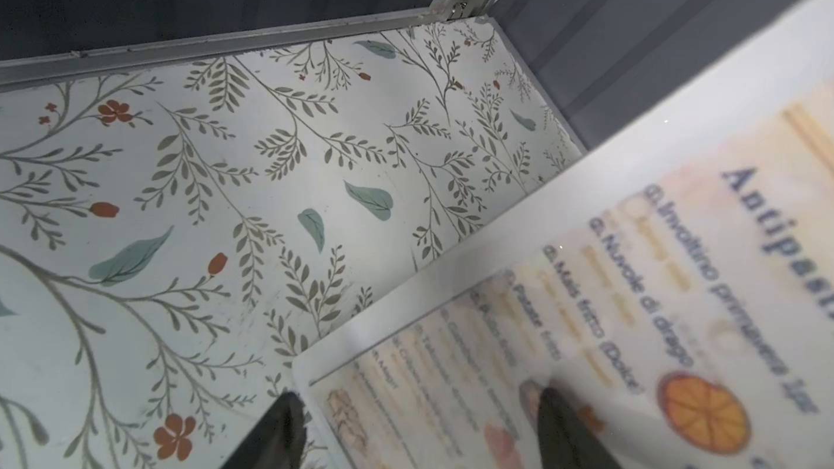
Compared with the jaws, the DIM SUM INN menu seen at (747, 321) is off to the right.
